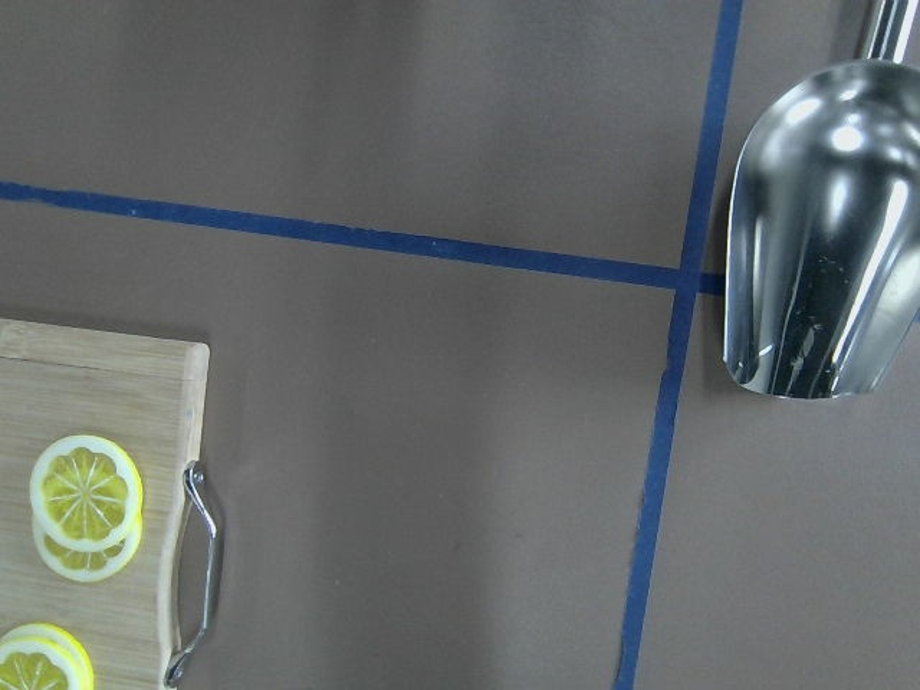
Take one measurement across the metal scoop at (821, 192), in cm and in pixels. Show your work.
True size ~ 14.1 cm
Endpoints: (821, 71), (821, 397)
Apparent size = 397 - 71 = 326 px
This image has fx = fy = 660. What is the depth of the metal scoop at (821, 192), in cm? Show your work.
Depth = focal length * true size / apparent size = 660 * 14.1 / 326 = 28.5 cm
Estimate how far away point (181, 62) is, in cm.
34.6
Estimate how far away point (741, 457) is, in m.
0.323
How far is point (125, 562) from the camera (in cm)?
33.6
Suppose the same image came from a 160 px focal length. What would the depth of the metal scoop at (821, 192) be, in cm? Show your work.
Depth = focal length * true size / apparent size = 160 * 14.1 / 326 = 6.9 cm
